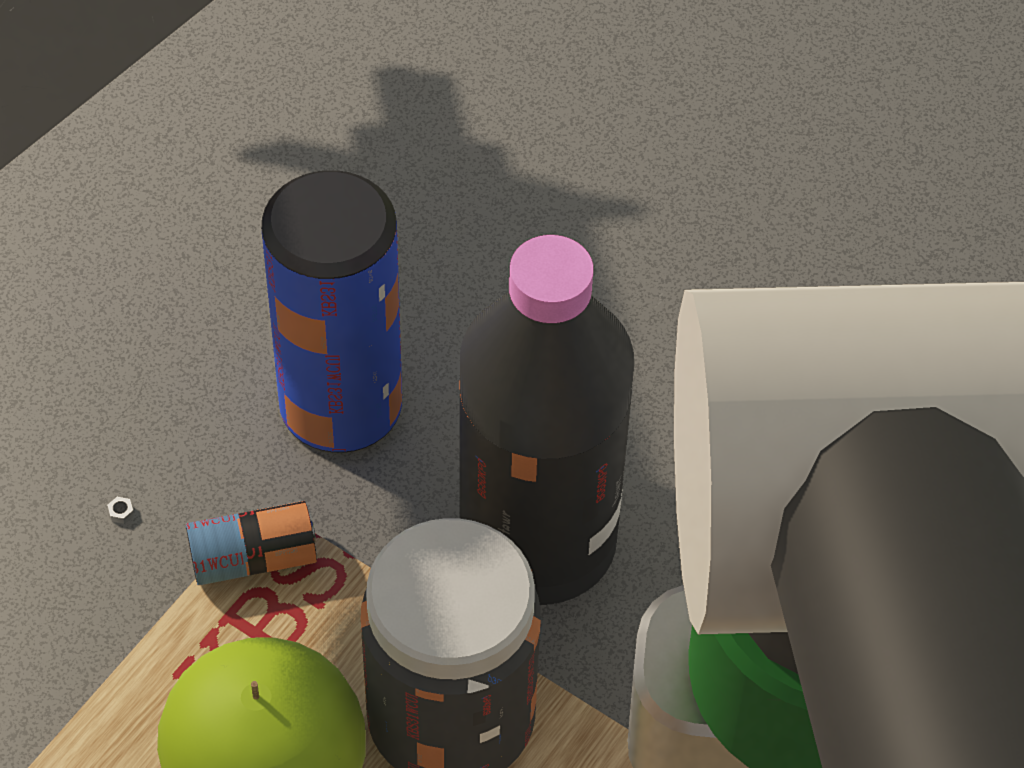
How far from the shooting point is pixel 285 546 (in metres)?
1.07

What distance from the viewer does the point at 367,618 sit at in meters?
0.98

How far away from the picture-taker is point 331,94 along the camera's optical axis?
48.80 inches

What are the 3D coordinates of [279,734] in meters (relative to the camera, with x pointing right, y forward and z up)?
(-0.086, 0.973, -0.129)

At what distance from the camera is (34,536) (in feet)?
3.62

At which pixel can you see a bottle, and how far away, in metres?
[547,418], 0.976 metres

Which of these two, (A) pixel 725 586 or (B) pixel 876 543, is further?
(A) pixel 725 586

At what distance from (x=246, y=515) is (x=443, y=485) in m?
0.09

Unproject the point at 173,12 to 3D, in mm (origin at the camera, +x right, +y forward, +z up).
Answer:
(-276, 2152, 303)

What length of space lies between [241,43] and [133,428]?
222 mm

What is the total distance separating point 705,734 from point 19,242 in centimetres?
56.4

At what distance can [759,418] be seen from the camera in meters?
0.57

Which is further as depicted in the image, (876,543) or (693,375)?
(693,375)

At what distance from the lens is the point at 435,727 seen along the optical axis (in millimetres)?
991

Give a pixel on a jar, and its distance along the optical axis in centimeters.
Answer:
[450, 647], 95.6 centimeters

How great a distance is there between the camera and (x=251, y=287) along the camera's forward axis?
1.18 m

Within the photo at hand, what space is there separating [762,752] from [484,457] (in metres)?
0.33

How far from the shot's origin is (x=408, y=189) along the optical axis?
1.21 metres

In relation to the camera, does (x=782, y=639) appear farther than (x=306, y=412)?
No
